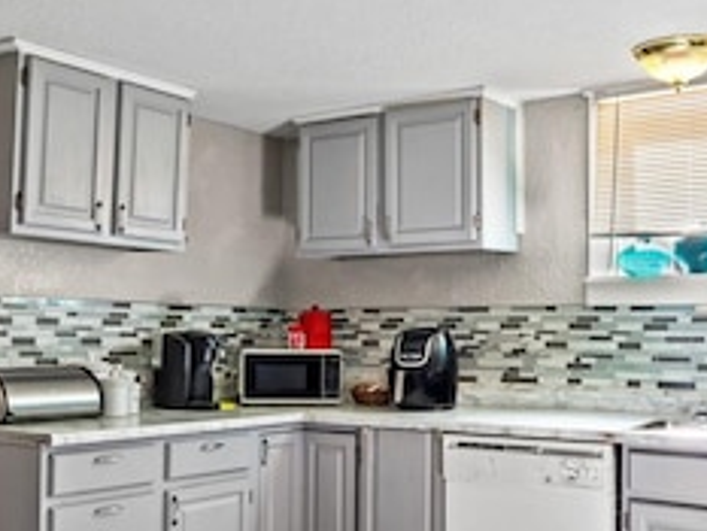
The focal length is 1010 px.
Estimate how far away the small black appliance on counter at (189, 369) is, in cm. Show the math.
Endpoints: (185, 329), (185, 410)
True span ≈ 32.9 cm
Span in the image = 410 - 329 = 81 px
Distance = focal length · true span / span in the image = 1010 · 32.9 / 81 = 410.2 cm
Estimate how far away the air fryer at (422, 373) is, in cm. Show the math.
Endpoints: (422, 327), (422, 411)
True span ≈ 35.1 cm
Span in the image = 411 - 327 = 84 px
Distance = focal length · true span / span in the image = 1010 · 35.1 / 84 = 422.0 cm
